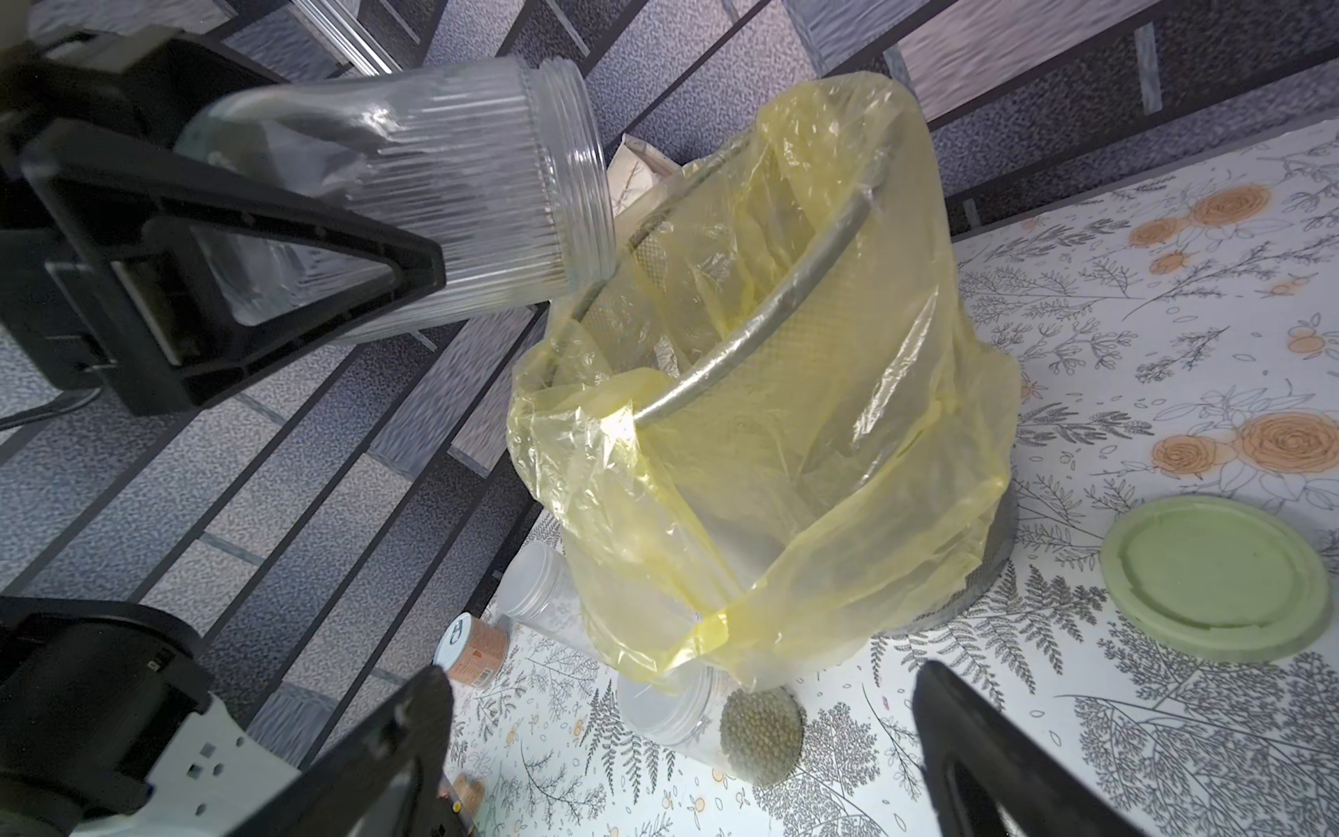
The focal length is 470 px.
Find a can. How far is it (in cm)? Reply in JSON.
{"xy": [475, 646], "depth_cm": 61.4}
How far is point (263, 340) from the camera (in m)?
0.14
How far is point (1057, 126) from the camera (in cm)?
46.1
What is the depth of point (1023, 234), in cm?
47.1
